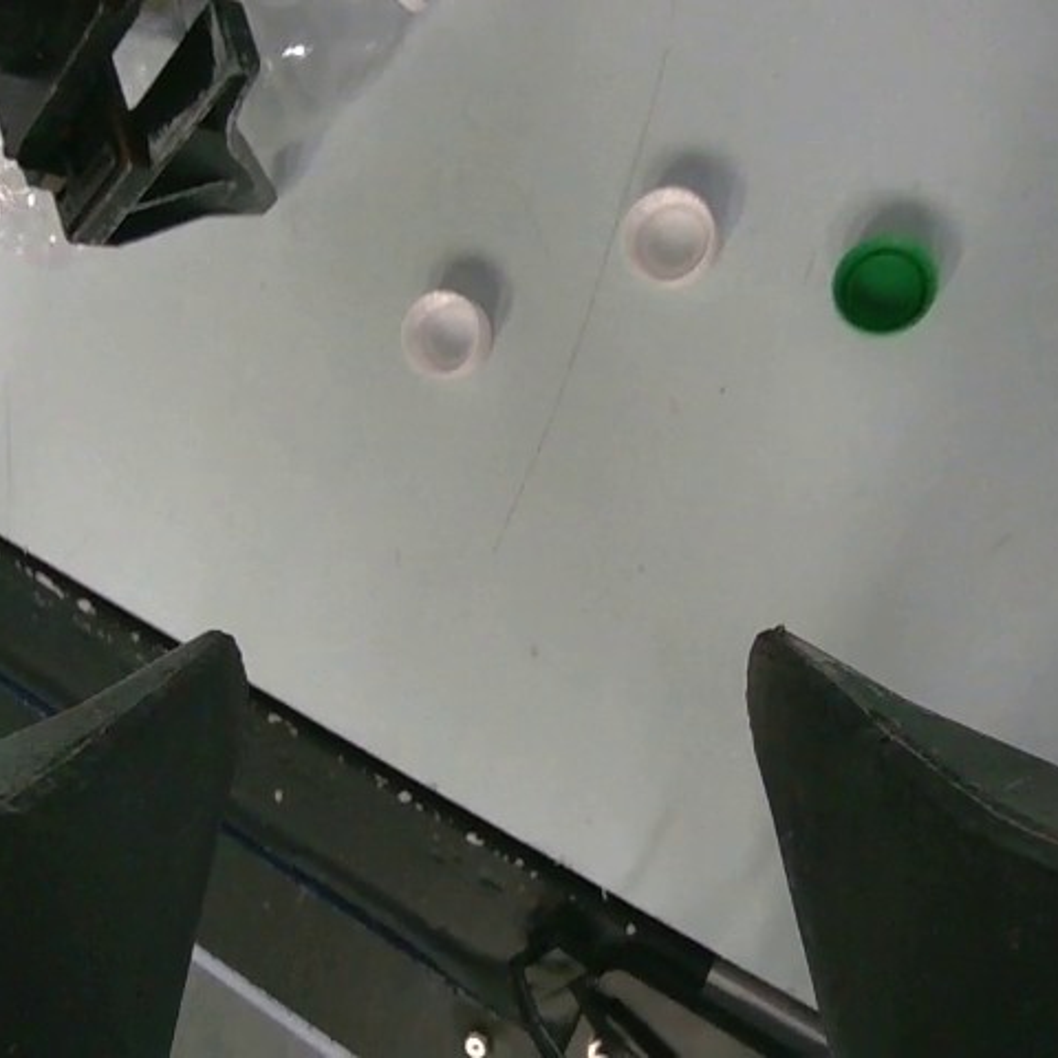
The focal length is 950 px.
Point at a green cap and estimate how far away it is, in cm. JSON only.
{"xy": [889, 265], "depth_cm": 29.2}
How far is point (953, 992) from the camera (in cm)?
8.1
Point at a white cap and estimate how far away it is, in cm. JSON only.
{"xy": [666, 230], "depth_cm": 31.6}
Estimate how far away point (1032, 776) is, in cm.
8.5
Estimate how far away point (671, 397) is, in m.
0.326
